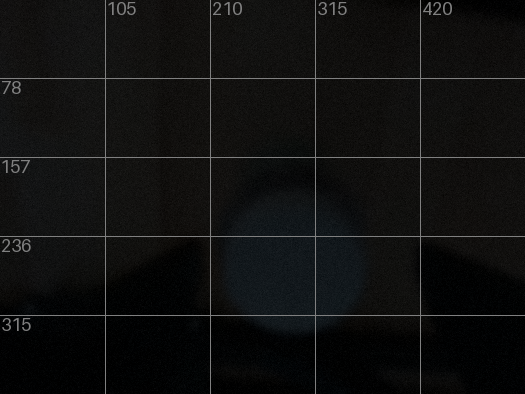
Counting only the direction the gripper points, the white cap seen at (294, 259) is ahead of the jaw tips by 0.5 inches.
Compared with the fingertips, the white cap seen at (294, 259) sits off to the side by 0.2 inches left.
